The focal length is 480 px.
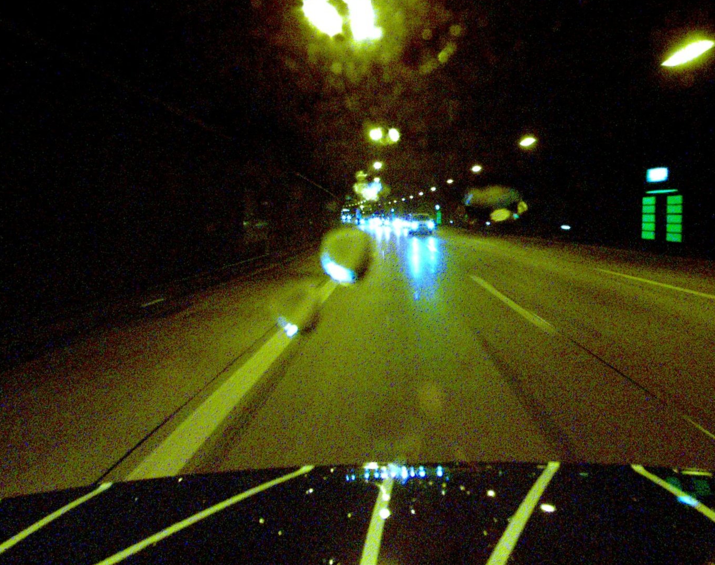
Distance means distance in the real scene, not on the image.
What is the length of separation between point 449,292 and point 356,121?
7912 millimetres

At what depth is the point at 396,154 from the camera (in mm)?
24750

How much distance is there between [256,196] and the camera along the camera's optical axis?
18652 millimetres

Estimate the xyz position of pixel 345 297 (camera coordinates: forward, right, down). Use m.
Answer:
(10.44, -0.23, 0.31)

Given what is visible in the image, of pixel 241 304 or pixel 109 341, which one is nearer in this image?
pixel 109 341

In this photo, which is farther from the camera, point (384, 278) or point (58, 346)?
point (384, 278)

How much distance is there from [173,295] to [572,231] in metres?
23.4

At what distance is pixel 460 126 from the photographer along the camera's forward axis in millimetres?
16547

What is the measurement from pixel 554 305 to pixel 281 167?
15426 millimetres

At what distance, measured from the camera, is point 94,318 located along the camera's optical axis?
8452 mm

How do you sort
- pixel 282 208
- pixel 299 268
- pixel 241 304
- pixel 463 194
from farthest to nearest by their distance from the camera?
1. pixel 463 194
2. pixel 282 208
3. pixel 299 268
4. pixel 241 304

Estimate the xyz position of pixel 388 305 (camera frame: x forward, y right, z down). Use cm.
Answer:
(933, 61, 42)

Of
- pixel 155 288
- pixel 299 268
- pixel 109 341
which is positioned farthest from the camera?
pixel 299 268

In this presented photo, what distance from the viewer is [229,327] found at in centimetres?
806

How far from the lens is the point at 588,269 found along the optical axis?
14001 mm

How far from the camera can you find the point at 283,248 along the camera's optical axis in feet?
77.9

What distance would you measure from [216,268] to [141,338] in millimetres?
7244

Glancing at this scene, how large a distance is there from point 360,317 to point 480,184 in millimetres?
39967

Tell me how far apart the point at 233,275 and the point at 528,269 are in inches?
353

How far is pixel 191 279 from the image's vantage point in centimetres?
1292

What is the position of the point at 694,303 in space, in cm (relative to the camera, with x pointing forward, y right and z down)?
(850, 625, 39)

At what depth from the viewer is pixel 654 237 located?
18736mm

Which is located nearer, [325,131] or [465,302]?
[465,302]
